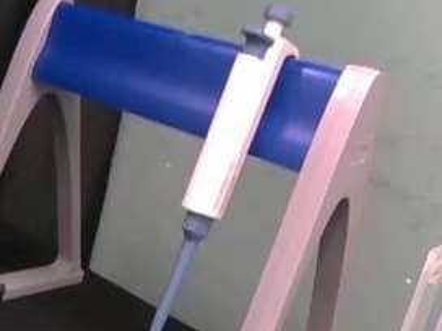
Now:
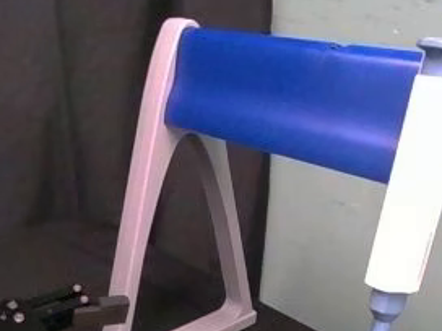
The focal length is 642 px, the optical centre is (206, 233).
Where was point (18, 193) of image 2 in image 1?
out of view
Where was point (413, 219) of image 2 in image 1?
[223, 158]
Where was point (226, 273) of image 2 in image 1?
[62, 232]
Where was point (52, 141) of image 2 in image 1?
out of view
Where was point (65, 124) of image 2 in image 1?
out of view
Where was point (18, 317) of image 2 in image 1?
out of view
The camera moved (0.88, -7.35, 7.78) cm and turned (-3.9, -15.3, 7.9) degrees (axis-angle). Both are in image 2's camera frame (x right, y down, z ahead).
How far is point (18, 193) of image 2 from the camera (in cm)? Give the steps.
In image 1: out of view, so can't triangulate
Depth by eye ≈ 79.6 cm
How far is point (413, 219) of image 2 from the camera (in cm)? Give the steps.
In image 1: (223, 158)
Lens distortion: small
With the camera's turn undone = (223, 158) rotated by (3.9, 15.3, -7.9) degrees = (386, 95)
Disparity in y = 95 - 219 = -124 px
Pixels from centre = 95 - 233 = -138 px
Depth = (focal length × move down - pixels from centre × move ahead) / disparity = (642 × (-7.35) - (-138) × 7.78) / (-124) = (-4718.7 - (-1073.64)) / (-124) = -3645.06 / (-124) = 29.4 cm
